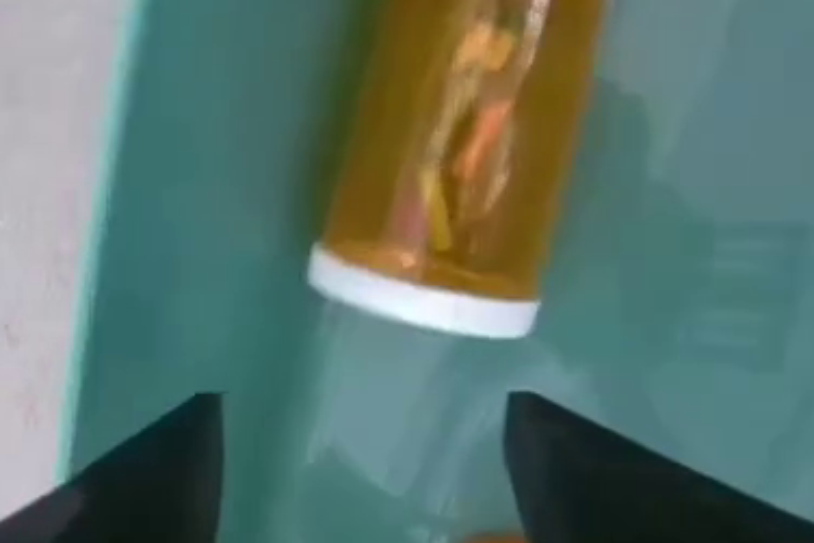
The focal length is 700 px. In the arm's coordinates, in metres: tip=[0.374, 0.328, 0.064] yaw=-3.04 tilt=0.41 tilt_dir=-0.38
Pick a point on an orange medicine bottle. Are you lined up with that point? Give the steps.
Orange medicine bottle: pixel (431, 254)
Going straight down, the gripper lands at: (438, 348)
Offset right in the picture ≈ 0.006 m
Offset up in the picture ≈ 0.026 m
Picture right, in the arm's axes = (cos(yaw), sin(yaw)) = (cos(-3.04), sin(-3.04)) = (-0.995, -0.101)
Picture up, in the arm's axes = (-sin(yaw), cos(yaw)) = (0.101, -0.995)
Move = offset right × picture right + offset up × picture up = 0.006 × (-0.995, -0.101) + 0.026 × (0.101, -0.995) = (-0.003, -0.026) m
Target = tip + move = (0.374, 0.328) + (-0.003, -0.026) = (0.371, 0.302) m
Length of the move = √((-0.003)² + (-0.026)²) = 0.026 m
Lined up (within 0.02 m)? 0.026 ≥ 0.02, so no
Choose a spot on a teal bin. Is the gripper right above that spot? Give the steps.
Teal bin: pixel (763, 332)
Going straight down, the gripper lands at: (438, 348)
Offset right in the picture ≈ 0.065 m
Offset up in the picture ≈ 0.008 m
Picture right, in the arm's axes = (cos(yaw), sin(yaw)) = (cos(-3.04), sin(-3.04)) = (-0.995, -0.101)
Picture up, in the arm's axes = (-sin(yaw), cos(yaw)) = (0.101, -0.995)
Move = offset right × picture right + offset up × picture up = 0.065 × (-0.995, -0.101) + 0.008 × (0.101, -0.995) = (-0.064, -0.015) m
Target = tip + move = (0.374, 0.328) + (-0.064, -0.015) = (0.310, 0.313) m
Length of the move = √((-0.064)² + (-0.015)²) = 0.066 m
Lined up (within 0.02 m)? 0.066 ≥ 0.02, so no
